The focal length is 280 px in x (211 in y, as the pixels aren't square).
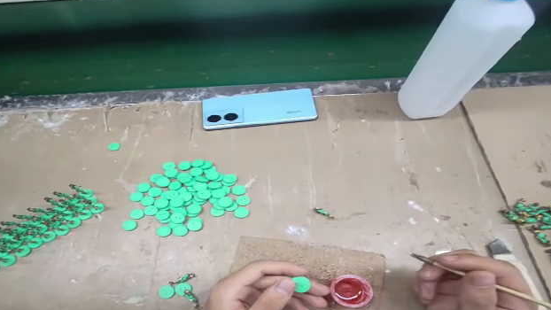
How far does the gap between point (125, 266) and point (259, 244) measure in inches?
6.33

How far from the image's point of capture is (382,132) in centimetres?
41.3

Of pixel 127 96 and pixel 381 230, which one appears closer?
pixel 381 230

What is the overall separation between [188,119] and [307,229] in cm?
27.4

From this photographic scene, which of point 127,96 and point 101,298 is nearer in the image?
point 101,298

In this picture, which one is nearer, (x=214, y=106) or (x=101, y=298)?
(x=101, y=298)

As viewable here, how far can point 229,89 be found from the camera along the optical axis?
0.473m

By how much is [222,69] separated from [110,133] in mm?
228

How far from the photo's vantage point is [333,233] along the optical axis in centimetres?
31.3

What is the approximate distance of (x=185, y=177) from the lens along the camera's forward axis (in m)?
0.361

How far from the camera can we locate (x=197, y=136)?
16.31 inches

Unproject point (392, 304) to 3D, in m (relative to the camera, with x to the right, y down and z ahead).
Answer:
(0.122, 0.201, 0.261)

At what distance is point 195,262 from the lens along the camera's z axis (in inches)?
11.33

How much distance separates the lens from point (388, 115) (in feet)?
1.420

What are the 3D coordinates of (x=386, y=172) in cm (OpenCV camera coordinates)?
(13.8, 3.2, 36.8)

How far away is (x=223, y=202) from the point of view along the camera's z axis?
13.25 inches

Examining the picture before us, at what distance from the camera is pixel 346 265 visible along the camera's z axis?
284 millimetres

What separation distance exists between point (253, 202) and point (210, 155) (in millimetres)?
111

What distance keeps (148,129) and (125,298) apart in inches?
11.82

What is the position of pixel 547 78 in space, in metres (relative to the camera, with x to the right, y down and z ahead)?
(0.383, -0.135, 0.480)

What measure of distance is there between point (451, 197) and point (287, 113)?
25.3cm
